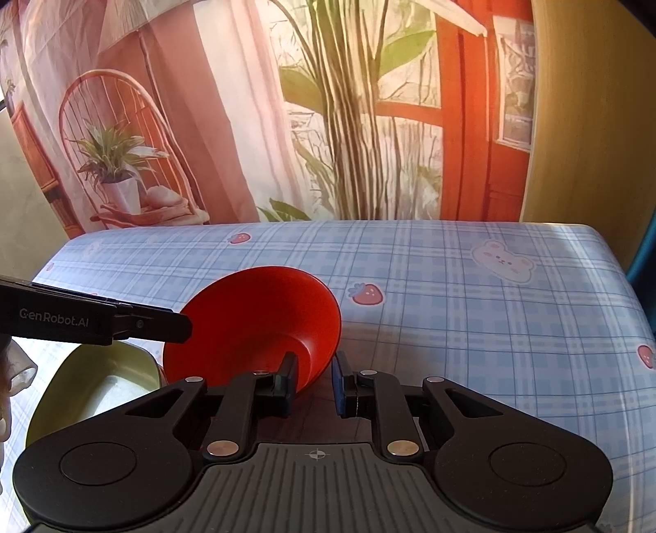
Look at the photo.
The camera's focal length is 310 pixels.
What is the depth value of the spot at (x=458, y=165) (cm)? A rough figure will do. Number only.
31

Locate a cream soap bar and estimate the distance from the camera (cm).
no cream soap bar in view

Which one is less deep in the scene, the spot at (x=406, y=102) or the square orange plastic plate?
not found

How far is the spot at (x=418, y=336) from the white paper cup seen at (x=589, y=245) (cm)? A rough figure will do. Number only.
no white paper cup in this image

Please compare the spot at (x=379, y=272) and the red bowl and say which is nearer to the camera.
red bowl

